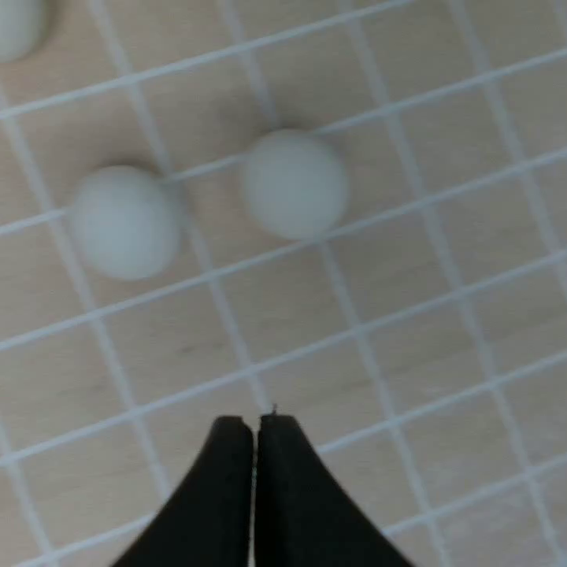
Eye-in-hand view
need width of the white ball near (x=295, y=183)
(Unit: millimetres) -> 38mm
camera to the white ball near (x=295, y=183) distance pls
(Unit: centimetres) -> 24.4cm
